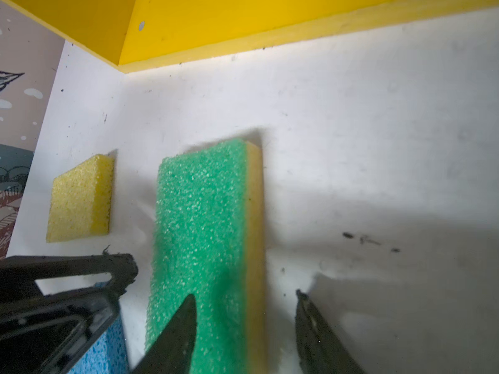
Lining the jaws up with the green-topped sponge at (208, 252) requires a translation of 0.018 m left and 0.010 m up.
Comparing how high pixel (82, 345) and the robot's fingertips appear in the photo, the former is lower.
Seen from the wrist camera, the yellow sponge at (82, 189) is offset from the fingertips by 0.170 m left.
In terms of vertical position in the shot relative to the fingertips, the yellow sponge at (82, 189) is further up.
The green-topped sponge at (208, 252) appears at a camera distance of 0.107 m.
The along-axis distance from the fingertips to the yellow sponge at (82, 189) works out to 0.135 m.
